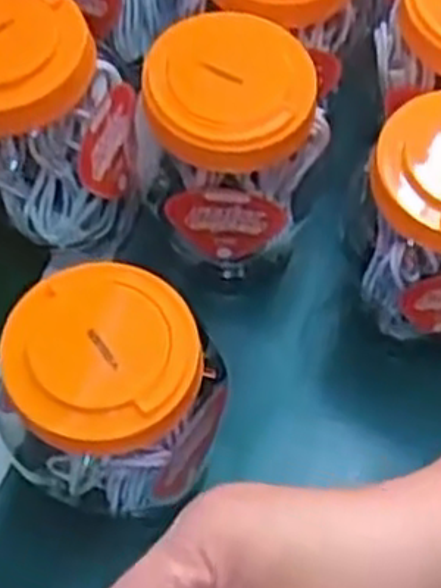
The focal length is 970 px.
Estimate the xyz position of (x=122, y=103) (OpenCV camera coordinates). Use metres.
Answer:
(-0.057, -0.111, 0.611)

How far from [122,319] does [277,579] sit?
222 mm

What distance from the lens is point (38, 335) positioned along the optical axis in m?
0.475

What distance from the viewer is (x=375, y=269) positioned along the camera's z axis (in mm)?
569

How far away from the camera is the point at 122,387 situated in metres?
0.463

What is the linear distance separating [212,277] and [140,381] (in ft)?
0.716

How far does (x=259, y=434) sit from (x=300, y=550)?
353mm

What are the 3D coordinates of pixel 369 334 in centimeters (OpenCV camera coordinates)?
(10.0, 2.7, 65.1)

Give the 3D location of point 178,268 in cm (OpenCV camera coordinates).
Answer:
(-2.8, -1.6, 67.3)

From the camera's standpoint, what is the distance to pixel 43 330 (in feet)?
1.563

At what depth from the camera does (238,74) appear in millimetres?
548

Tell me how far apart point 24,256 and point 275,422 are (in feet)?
0.711

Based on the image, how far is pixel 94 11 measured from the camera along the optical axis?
0.677 m

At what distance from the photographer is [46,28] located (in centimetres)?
56.7

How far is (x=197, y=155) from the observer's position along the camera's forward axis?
1.776 ft

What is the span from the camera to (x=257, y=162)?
54.5cm
